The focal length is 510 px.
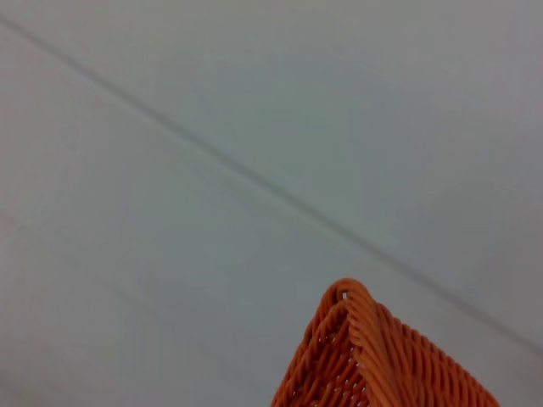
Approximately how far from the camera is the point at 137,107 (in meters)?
0.420

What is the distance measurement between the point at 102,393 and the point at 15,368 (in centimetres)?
8.7

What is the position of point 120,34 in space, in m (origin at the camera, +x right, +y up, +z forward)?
(-0.126, 0.136, 0.415)

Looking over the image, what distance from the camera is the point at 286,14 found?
1.283 feet

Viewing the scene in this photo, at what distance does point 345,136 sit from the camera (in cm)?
39.4

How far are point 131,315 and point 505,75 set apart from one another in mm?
352

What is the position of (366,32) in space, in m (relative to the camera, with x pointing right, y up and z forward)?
(0.066, 0.128, 0.383)

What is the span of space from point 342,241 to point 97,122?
0.223 m

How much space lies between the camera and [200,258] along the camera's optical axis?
0.428 m

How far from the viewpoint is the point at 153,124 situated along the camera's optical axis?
0.419m

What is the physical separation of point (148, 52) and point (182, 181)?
4.19 inches

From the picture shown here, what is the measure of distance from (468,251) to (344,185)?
4.12 inches

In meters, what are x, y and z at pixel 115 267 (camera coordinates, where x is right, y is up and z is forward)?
(-0.139, -0.054, 0.443)

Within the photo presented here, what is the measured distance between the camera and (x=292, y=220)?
41.0cm

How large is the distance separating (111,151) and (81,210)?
0.059 metres

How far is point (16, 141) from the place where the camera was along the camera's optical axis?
0.443 metres

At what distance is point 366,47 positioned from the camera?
384mm

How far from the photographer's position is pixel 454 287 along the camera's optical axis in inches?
15.51
